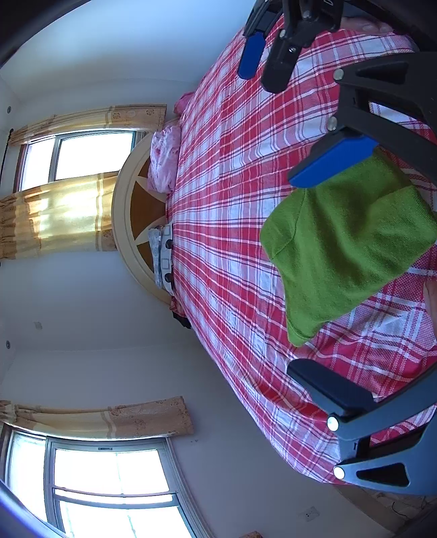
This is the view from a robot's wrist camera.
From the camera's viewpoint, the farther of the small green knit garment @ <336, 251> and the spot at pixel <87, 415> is the spot at pixel <87, 415>.
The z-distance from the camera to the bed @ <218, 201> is 0.672 meters.
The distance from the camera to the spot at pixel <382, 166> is 0.158 meters.
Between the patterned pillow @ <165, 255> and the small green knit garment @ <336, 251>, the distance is 1.540 meters.
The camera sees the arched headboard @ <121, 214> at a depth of 1.655 meters.
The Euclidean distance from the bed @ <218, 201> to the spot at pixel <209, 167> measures 0.202 meters.
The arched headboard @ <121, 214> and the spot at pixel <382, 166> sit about 1.949 meters from each other.
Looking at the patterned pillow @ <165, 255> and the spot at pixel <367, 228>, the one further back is the patterned pillow @ <165, 255>.
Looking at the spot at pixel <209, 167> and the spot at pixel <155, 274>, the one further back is the spot at pixel <155, 274>.
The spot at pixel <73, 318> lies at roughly 1.715 meters from the camera.
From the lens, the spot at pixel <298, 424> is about 0.338 meters away.
